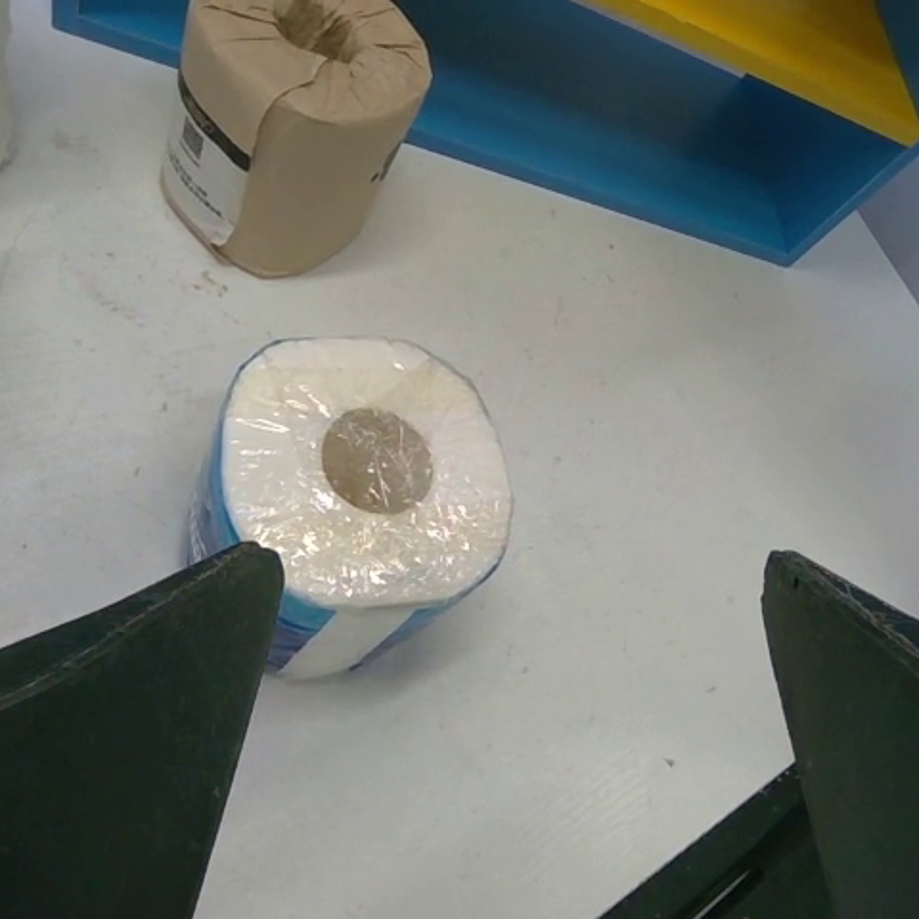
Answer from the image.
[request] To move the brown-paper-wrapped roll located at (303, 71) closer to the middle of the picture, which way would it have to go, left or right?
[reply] right
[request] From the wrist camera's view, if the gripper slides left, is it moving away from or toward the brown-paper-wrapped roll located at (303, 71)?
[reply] toward
